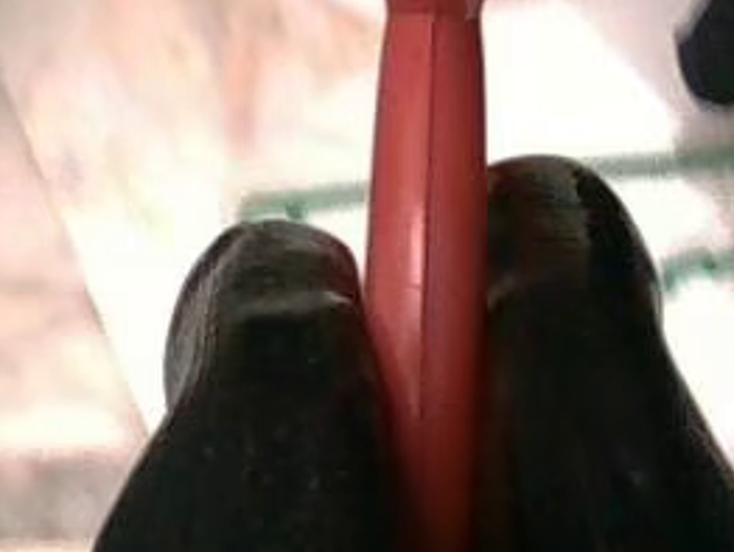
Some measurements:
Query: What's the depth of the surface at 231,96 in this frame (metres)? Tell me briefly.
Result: The surface at 231,96 is at a depth of 0.753 metres.
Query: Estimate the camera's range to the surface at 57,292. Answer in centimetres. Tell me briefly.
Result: The estimated depth of the surface at 57,292 from the camera is 77.9 centimetres.
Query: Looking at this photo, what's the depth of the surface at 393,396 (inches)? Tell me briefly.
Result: Relative to the camera, the surface at 393,396 sits at a depth of 3.0 inches.
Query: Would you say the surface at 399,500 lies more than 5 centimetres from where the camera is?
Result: Yes.
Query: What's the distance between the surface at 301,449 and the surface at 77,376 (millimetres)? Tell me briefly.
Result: The surface at 301,449 and the surface at 77,376 sit about 733 millimetres from each other.
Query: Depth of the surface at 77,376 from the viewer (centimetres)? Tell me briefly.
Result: The surface at 77,376 is at a depth of 76.9 centimetres.
